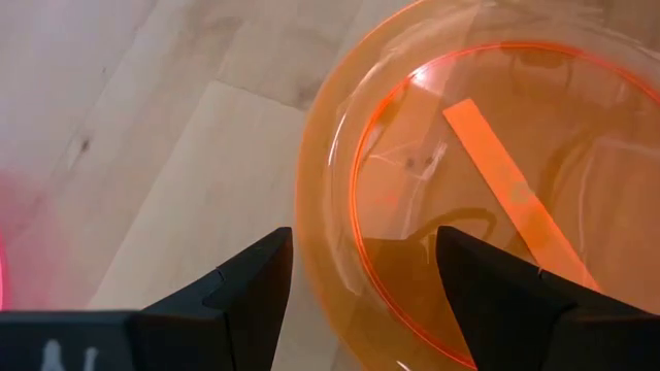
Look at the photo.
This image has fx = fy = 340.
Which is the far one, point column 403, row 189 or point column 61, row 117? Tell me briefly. It would be point column 61, row 117.
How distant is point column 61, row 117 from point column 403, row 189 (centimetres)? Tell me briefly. About 14.9cm, straight-line.
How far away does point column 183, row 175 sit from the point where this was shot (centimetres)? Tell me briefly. I'd estimate 13.0cm.
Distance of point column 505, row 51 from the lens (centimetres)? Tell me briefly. Roughly 12.6cm.
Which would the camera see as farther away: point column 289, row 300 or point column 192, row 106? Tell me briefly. Point column 192, row 106, it's more distant.
